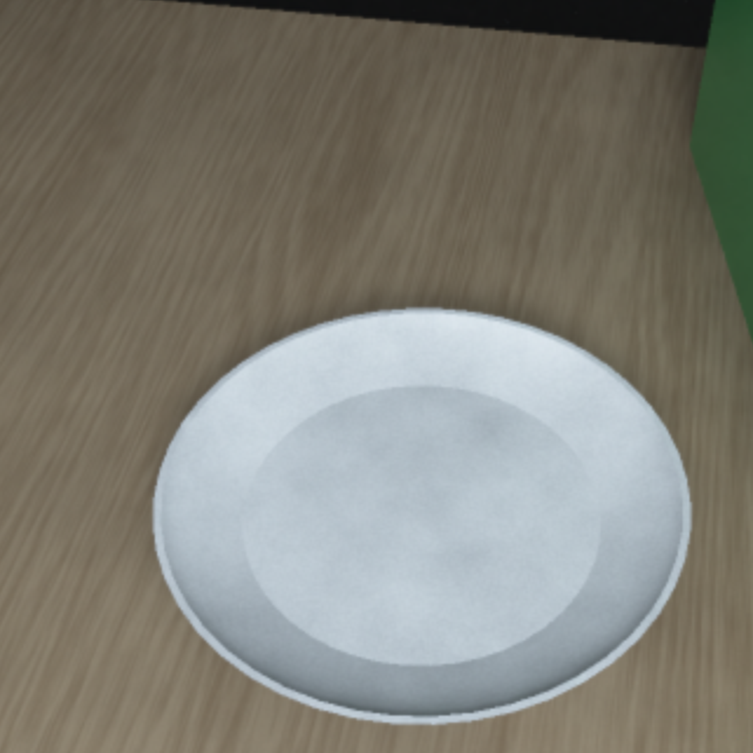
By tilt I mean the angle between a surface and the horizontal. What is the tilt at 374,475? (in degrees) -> 0°
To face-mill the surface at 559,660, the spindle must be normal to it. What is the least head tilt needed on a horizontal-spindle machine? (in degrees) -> 63°
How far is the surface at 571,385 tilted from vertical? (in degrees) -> 63°
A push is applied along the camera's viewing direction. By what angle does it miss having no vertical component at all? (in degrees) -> 45°
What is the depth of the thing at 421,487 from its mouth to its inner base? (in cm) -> 1 cm
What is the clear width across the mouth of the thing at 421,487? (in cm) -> 13 cm
